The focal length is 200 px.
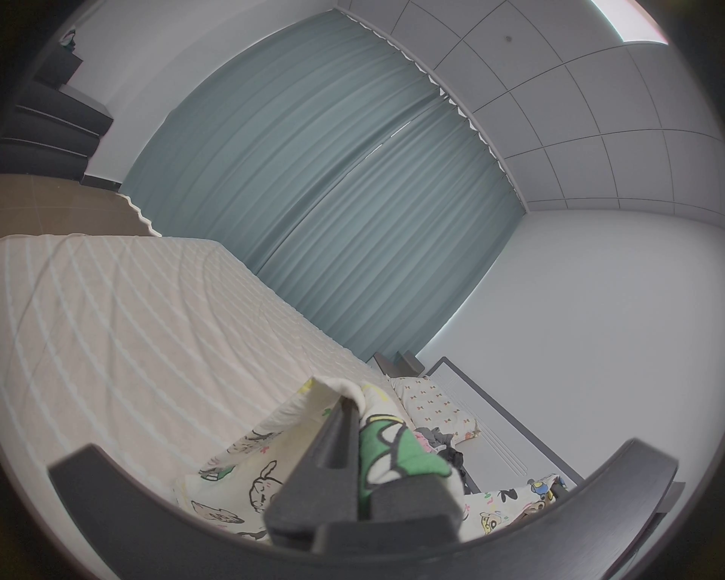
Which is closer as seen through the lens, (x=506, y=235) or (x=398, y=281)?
(x=398, y=281)

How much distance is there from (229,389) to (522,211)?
3076mm

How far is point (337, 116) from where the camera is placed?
1267mm

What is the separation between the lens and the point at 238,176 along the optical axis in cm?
121.4

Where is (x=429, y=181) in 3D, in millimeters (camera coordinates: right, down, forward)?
(620, -978, 1574)

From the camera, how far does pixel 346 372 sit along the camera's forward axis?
3.478 feet

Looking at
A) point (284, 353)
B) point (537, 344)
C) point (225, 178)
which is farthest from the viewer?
point (225, 178)

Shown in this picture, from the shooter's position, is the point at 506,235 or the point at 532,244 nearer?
the point at 532,244

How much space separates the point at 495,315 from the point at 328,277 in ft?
4.874

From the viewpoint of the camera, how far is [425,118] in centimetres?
141.9

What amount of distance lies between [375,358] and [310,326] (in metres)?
0.859

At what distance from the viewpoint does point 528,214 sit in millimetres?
1887

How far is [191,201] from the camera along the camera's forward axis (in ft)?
3.790

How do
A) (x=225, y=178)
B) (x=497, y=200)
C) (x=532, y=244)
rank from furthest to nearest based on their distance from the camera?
(x=497, y=200) > (x=532, y=244) > (x=225, y=178)

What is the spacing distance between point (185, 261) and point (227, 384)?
587 mm

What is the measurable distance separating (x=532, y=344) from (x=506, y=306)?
0.466 metres

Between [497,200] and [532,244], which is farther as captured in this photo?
[497,200]

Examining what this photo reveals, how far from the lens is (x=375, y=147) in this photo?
1395 mm

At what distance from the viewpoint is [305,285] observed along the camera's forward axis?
5.035 feet

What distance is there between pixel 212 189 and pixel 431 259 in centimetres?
195.8

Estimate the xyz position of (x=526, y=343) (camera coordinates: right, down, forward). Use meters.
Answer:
(1.192, 0.385, 1.116)

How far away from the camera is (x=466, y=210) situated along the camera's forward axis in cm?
172.7

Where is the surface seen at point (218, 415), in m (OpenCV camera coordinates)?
(-0.311, 0.274, 0.321)
